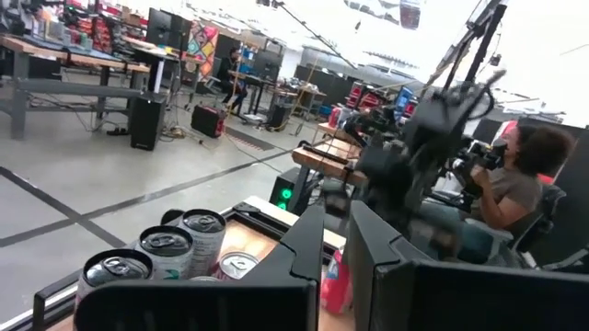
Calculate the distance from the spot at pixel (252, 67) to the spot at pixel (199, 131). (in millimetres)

Around 1523mm

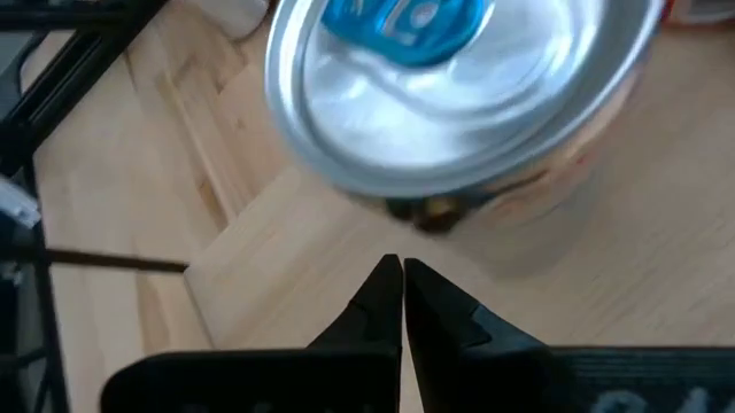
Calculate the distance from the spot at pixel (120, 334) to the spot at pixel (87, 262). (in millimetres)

Around 171mm

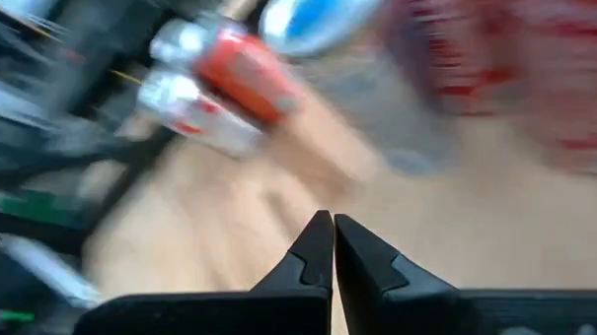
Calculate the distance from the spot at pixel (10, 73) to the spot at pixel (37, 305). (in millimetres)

Around 2789mm

